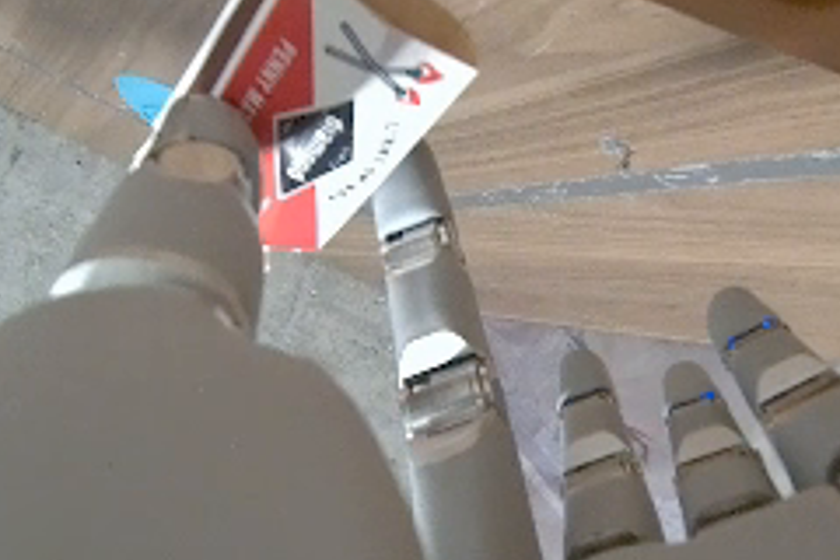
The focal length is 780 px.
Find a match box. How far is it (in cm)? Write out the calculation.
Location: (309, 75)
Endpoints: (222, 13), (398, 167)
Span in pixels = √((398 - 222)² + (167 - 13)²) = 234 px
Actual span ≈ 3.7 cm
Distance = focal length × actual span / span in pixels = 780 × 3.7 / 234 = 12.3 cm
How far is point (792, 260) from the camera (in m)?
0.401
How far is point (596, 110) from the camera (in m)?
0.322
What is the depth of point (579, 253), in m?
0.529
